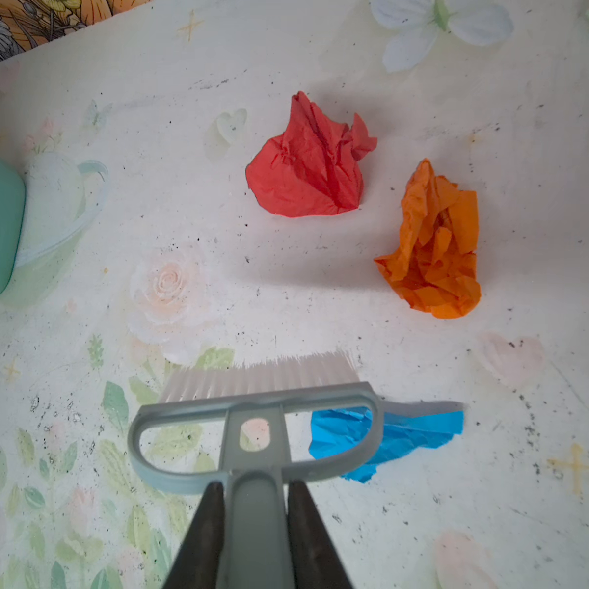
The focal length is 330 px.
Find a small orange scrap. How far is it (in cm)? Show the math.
Position in the image: (427, 271)
Edges: (415, 308), (464, 191)
Apparent size = √((464 - 415)² + (308 - 191)²) = 127 px
Physical size ≈ 8.2 cm
Depth = focal length · physical size / apparent size = 330 · 8.2 / 127 = 21.3 cm
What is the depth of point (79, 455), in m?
0.345
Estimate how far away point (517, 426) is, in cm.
20.7
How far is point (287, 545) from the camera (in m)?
0.070
